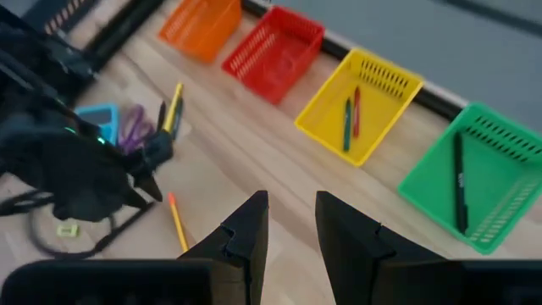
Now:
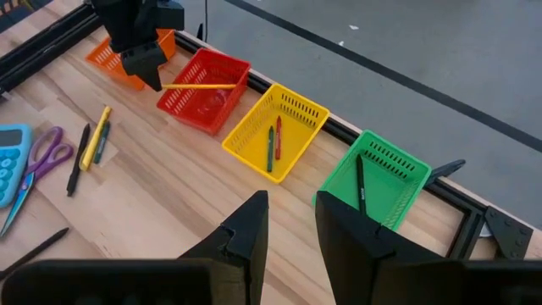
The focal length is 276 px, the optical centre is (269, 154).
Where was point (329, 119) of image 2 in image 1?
[422, 89]
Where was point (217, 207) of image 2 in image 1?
[290, 189]
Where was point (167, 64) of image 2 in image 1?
[234, 33]
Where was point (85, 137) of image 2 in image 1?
[161, 114]
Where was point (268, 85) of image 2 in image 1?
[347, 49]
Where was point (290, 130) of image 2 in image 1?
[372, 103]
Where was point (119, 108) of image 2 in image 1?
[191, 83]
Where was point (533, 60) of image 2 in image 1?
out of view
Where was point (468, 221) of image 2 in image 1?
out of view
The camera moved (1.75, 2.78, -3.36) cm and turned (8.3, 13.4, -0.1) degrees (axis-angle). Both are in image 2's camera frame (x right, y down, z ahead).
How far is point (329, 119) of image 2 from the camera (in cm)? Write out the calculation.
Same point in image 1: (422, 89)
Lens distortion: small
Without the rotation = (422, 89) rotated by (-8.3, -13.4, 0.1) degrees = (344, 134)
Parallax in x = 344 − 329 = 15 px
Pixels from centre = 344 − 269 = 75 px
Depth = (focal length × move right − pixels from centre × move ahead) ÷ parallax = (276 × 1.75 − 75 × (-3.36)) ÷ 15 = (483 − (-252)) ÷ 15 = 735 ÷ 15 = 49.0 cm
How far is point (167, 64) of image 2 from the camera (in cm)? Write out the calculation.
Same point in image 1: (234, 33)
Lens distortion: small
Without the rotation = (234, 33) rotated by (-8.3, -13.4, 0.1) degrees = (169, 73)
Parallax in y = 73 − 64 = 9 px, too small to triangulate
Depth ≈ 59.3 cm
